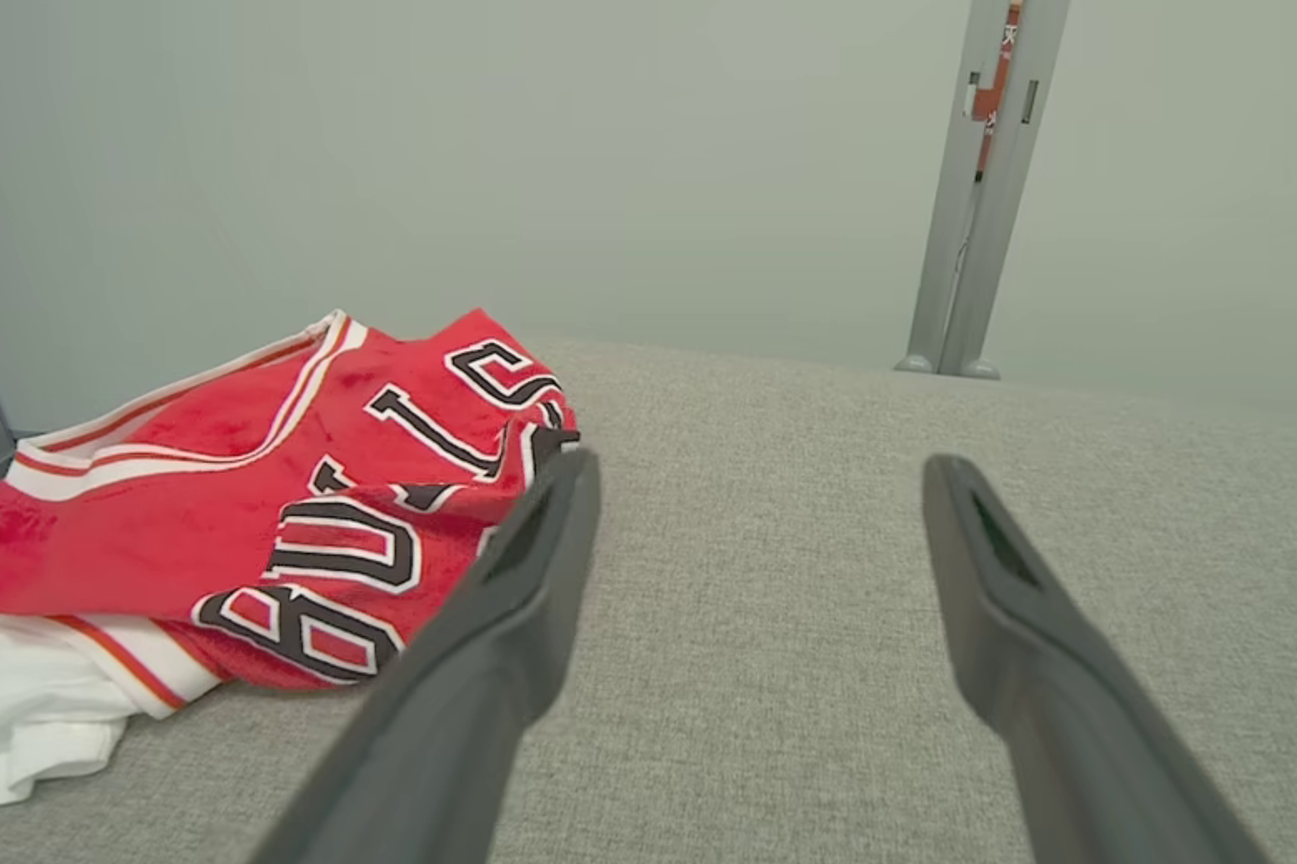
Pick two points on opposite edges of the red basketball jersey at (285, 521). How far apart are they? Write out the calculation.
True span ≈ 18.5 cm
Opposite edges: (28, 628), (566, 405)
Span in the image = sqrt((566 - 28)^2 + (628 - 405)^2) = 582 px
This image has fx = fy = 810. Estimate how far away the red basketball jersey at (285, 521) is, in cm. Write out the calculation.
Distance = focal length * true span / span in the image = 810 * 18.5 / 582 = 25.7 cm
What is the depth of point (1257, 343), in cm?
77.8
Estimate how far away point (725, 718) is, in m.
0.241
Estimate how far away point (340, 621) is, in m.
0.230
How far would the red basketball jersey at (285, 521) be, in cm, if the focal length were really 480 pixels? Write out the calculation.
Distance = focal length * true span / span in the image = 480 * 18.5 / 582 = 15.3 cm
